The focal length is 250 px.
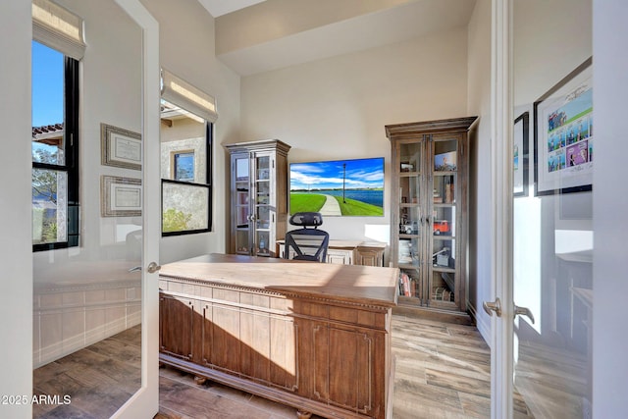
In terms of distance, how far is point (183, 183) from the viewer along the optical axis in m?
3.20

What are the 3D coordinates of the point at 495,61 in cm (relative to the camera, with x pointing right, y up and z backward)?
(76, 62, -105)

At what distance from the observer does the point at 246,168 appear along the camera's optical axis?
3.71 metres

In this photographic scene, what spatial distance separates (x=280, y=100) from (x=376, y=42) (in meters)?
1.60

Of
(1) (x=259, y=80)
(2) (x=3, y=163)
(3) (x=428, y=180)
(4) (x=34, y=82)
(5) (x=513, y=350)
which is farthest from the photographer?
(1) (x=259, y=80)

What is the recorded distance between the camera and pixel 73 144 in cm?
159

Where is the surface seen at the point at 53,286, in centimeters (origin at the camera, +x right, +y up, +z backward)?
(-129, -38, -125)

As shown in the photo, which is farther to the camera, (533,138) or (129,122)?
(129,122)

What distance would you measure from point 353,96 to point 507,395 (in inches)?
139

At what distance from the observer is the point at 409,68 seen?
3.34 metres

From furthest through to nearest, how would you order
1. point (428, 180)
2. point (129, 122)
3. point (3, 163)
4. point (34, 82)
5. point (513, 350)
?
point (428, 180) → point (129, 122) → point (34, 82) → point (513, 350) → point (3, 163)

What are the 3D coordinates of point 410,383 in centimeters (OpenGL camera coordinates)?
(71, -127, -184)

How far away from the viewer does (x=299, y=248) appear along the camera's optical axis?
2645mm

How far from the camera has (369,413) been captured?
137 centimetres

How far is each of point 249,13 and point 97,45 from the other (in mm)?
2433

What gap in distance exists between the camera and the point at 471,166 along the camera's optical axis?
2898 mm

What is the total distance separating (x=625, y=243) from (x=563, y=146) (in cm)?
61

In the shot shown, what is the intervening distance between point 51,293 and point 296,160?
3092 mm

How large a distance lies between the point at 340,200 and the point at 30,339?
3.14 metres

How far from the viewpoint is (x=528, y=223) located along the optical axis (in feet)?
3.27

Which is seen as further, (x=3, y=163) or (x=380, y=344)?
(x=380, y=344)

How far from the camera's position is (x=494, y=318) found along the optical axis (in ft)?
3.51

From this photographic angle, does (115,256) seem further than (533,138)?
Yes
